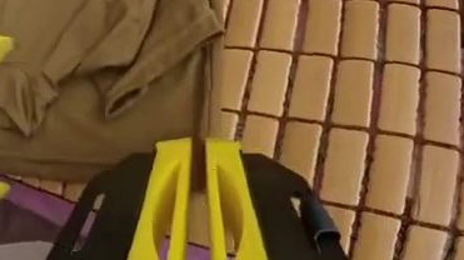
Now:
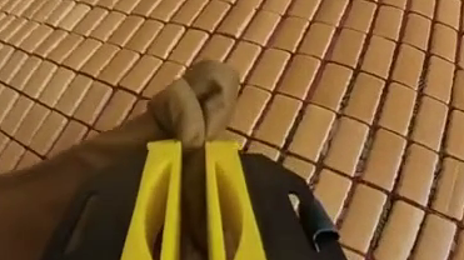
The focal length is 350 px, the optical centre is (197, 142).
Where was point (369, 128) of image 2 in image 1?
out of view
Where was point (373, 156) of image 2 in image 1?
out of view
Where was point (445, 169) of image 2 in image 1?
out of view
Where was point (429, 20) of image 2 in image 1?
out of view
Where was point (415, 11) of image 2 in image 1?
out of view
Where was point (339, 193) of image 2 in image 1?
out of view
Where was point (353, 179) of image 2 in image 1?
out of view
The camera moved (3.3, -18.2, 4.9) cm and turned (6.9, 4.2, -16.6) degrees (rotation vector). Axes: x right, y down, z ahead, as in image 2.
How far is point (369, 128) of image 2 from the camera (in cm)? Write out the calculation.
Match in image 1: out of view, so can't triangulate
Estimated depth ≈ 23.4 cm
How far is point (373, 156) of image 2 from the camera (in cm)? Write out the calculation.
Match in image 1: out of view, so can't triangulate
Estimated depth ≈ 22.4 cm
